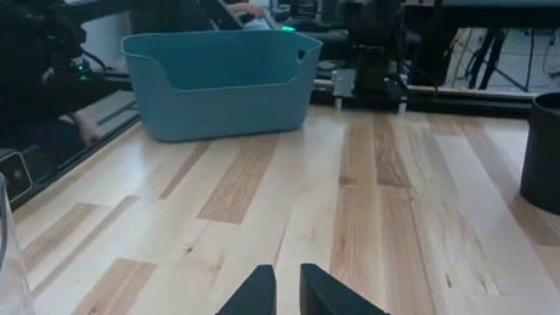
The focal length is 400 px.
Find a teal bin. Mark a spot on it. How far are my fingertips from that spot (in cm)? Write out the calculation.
Where the fingertips would meet: pixel (287, 277), depth ≈ 10.9 cm
Teal bin: pixel (249, 102), depth ≈ 54.0 cm
Ahead = object depth - fingertip depth = 54.0 - 10.9 = 43.1 cm
Right of the fingertips ≈ -0.9 cm
Down from the fingertips ≈ -16.5 cm
Distance = sqrt(ahead^2 + right^2 + down^2) = sqrt(43.1^2 + (-0.9)^2 + (-16.5)^2) = 46.2 cm
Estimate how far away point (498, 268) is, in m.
0.328
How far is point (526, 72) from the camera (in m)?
4.061
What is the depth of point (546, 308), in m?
0.290
